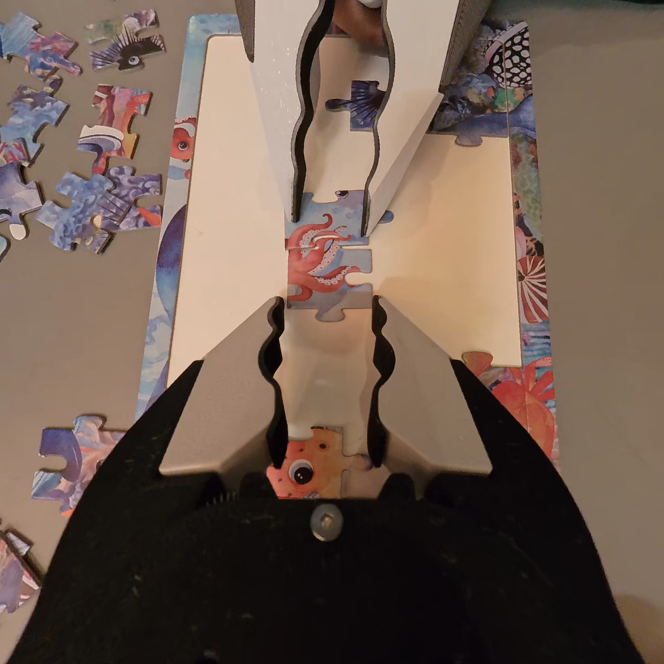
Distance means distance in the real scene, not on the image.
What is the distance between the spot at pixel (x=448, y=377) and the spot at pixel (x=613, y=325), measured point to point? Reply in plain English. My estimate is 131 millimetres.
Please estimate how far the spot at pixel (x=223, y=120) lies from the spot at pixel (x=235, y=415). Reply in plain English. I'd say 184 millimetres.
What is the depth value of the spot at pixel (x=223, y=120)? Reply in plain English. It's about 170 millimetres away.
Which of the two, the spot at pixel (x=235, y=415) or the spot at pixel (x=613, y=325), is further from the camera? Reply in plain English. The spot at pixel (x=613, y=325), by depth.
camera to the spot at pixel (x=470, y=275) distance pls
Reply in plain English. Approximately 155 millimetres.
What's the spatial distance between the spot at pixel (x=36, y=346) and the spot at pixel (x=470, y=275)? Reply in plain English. Estimated: 241 millimetres.
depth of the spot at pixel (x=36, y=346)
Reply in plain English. Somewhere near 152 millimetres.
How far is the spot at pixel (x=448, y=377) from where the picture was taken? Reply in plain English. 88 millimetres from the camera.
